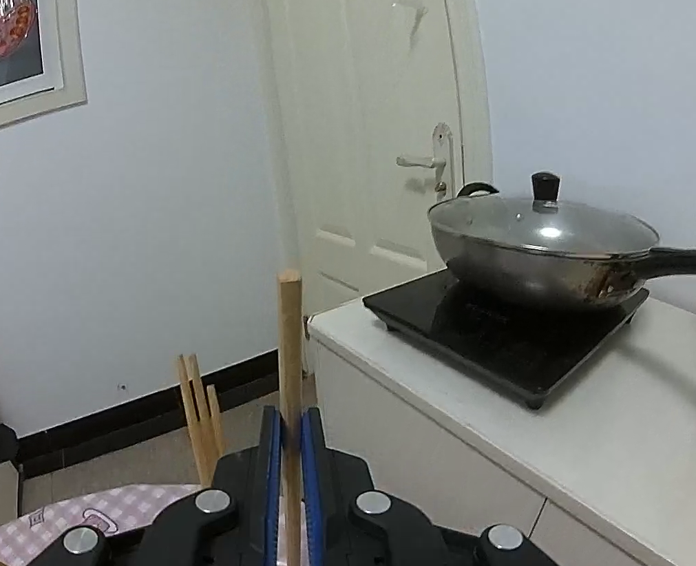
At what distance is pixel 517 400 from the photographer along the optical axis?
1.326 feet

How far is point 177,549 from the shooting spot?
59mm

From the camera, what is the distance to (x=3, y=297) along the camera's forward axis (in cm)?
113.8

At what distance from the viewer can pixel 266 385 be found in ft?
5.881

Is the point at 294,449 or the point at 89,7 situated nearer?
the point at 294,449

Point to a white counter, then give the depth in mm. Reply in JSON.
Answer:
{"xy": [635, 416], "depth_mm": 351}

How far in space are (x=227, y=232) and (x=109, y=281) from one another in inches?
19.29

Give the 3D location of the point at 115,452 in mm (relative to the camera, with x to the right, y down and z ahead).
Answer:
(-892, 655, 1383)

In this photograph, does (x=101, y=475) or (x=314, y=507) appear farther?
(x=101, y=475)

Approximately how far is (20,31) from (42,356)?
1.256 metres

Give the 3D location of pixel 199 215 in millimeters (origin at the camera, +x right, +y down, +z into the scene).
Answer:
(-548, -261, 1520)

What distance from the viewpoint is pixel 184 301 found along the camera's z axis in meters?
1.566

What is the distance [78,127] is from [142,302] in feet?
2.296

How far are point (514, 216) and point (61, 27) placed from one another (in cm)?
152.3

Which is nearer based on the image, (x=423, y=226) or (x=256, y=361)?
(x=423, y=226)

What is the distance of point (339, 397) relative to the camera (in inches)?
22.57

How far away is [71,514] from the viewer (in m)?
0.338

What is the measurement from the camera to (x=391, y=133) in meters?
1.064

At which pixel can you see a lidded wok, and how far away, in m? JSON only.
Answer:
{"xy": [538, 250], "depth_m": 0.394}
